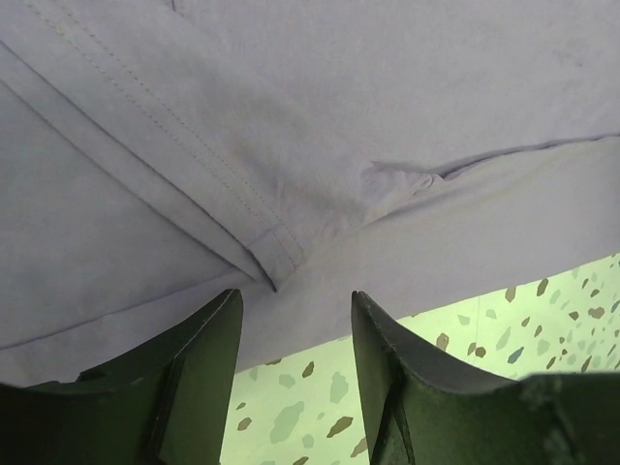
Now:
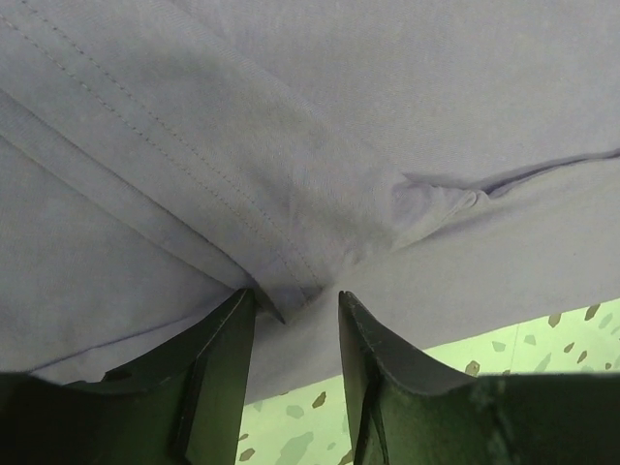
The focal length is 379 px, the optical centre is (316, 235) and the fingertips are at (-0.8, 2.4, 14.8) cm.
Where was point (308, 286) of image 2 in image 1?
[295, 257]
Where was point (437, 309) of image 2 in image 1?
[407, 281]
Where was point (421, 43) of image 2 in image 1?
[379, 52]
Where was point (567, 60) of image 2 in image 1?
[497, 68]
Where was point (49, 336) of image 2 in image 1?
[72, 301]
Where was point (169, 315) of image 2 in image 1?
[175, 284]
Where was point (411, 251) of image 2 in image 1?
[380, 226]
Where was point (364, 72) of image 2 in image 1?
[334, 75]
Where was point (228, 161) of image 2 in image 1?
[226, 146]
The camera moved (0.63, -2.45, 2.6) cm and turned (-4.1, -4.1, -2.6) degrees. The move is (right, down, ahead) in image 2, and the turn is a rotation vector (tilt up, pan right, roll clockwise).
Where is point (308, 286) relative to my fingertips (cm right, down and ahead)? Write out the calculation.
Match in image 1: (295, 257)
Lens distortion: small
With the camera's turn undone = (295, 257) rotated by (4.1, 4.1, 2.6) degrees = (322, 229)
Disparity in y = 229 − 286 = -57 px
Pixels from centre = 229 − 235 = -6 px
Depth = (focal length × move down − pixels from centre × move ahead) ÷ disparity = (379 × (-2.45) − (-6) × 2.6) ÷ (-57) = (-928.55 − (-15.6)) ÷ (-57) = -912.95 ÷ (-57) = 16.0 cm
Right of the camera = (x − centre x) × depth ÷ focal length = (308 − 316) × 16.0 ÷ 379 = -0.3 cm
Down from the camera = (y − centre y) × depth ÷ focal length = (286 − 235) × 16.0 ÷ 379 = 2.2 cm
Offset = (right, down, depth) − fingertips = (-0.3, 2.2, 16.0) − (-0.8, 2.4, 14.8) = (0.5, -0.2, 1.2) cm
If I closed now, would that point be between the fingertips? maybe
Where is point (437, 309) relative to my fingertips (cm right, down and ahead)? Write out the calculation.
Match in image 1: (407, 281)
Lens distortion: small
With the camera's turn undone = (407, 281) rotated by (4.1, 4.1, 2.6) degrees = (434, 259)
Disparity in y = 259 − 309 = -50 px
Pixels from centre = 259 − 235 = 24 px
Depth = (focal length × move down − pixels from centre × move ahead) ÷ disparity = (379 × (-2.45) − 24 × 2.6) ÷ (-50) = (-928.55 − 62.4) ÷ (-50) = -990.95 ÷ (-50) = 19.8 cm
Right of the camera = (x − centre x) × depth ÷ focal length = (437 − 316) × 19.8 ÷ 379 = 6.3 cm
Down from the camera = (y − centre y) × depth ÷ focal length = (309 − 235) × 19.8 ÷ 379 = 3.9 cm
Offset = (right, down, depth) − fingertips = (6.3, 3.9, 19.8) − (-0.8, 2.4, 14.8) = (7.1, 1.5, 5.0) cm
If I closed now, would that point be between the fingertips? no
